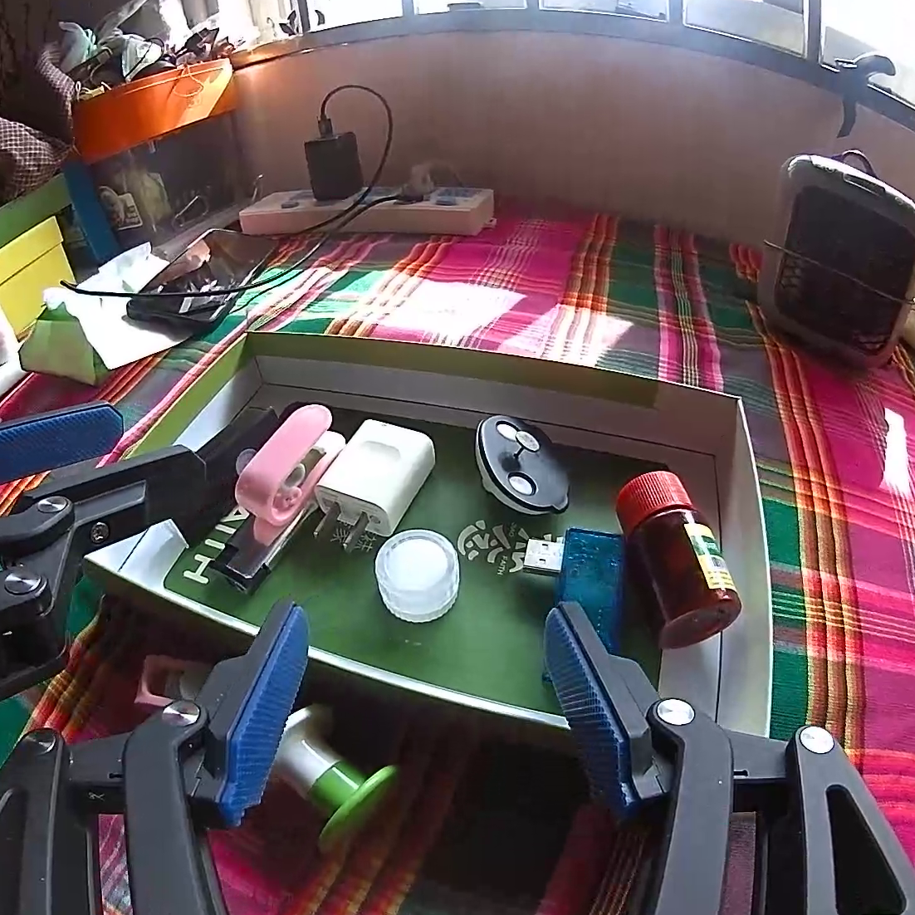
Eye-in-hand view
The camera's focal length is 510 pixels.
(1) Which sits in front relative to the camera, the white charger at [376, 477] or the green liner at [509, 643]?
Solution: green liner
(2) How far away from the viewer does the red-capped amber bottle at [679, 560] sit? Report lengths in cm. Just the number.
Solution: 14.4
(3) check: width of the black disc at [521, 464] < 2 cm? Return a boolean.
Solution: false
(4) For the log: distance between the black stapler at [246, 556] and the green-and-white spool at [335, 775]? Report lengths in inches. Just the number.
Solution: 3.6
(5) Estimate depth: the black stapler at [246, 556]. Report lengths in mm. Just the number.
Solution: 182
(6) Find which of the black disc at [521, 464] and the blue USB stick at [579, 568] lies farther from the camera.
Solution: black disc
